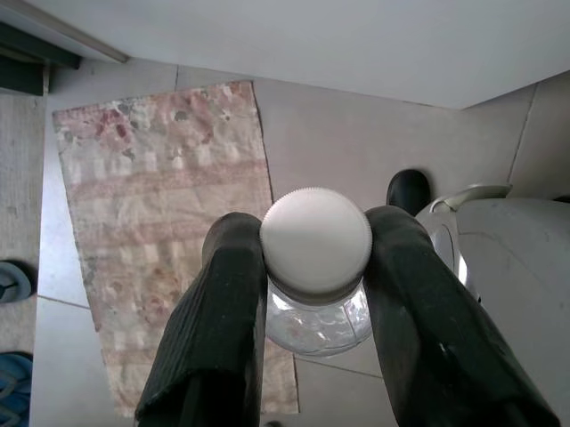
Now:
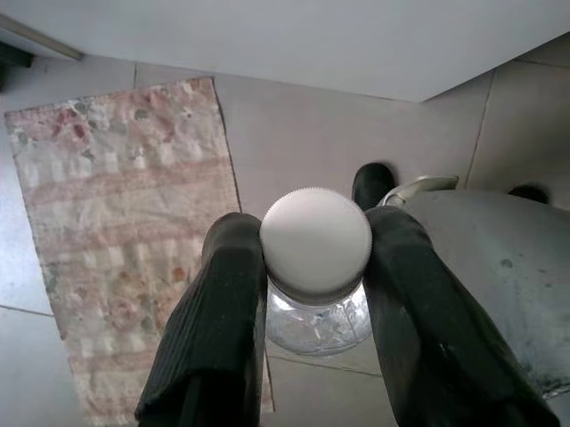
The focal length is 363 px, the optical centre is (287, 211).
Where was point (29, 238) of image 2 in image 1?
[70, 233]
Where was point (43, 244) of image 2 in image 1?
[82, 238]
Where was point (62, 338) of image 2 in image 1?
[97, 330]
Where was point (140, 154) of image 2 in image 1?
[178, 154]
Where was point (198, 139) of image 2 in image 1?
[235, 141]
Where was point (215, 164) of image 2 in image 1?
[251, 166]
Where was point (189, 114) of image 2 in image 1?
[227, 116]
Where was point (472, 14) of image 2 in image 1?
[535, 26]
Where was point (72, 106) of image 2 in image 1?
[116, 106]
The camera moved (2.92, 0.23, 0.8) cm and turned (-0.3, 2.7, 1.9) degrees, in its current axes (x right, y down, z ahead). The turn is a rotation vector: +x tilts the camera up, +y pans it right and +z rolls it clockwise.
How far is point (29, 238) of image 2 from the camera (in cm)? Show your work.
In image 1: (70, 233)
Lens distortion: small
Corrected for the turn = (70, 233) rotated by (0.3, -2.7, -1.9) degrees = (47, 239)
Shift in x = 47 − 29 = 18 px
Pixels from centre = 47 − 287 = -240 px
Depth = (focal length × move right − pixels from centre × move ahead) / shift = (363 × 2.92 − (-240) × 0.8) / 18 = (1059.96 − (-192)) / 18 = 1251.96 / 18 = 69.6 cm
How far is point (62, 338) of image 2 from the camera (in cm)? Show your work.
In image 1: (97, 330)
Lens distortion: small
Corrected for the turn = (97, 330) rotated by (0.3, -2.7, -1.9) degrees = (79, 338)
Shift in x = 79 − 62 = 17 px
Pixels from centre = 79 − 287 = -208 px
Depth = (focal length × move right − pixels from centre × move ahead) / shift = (363 × 2.92 − (-208) × 0.8) / 17 = (1059.96 − (-166.4)) / 17 = 1226.36 / 17 = 72.1 cm
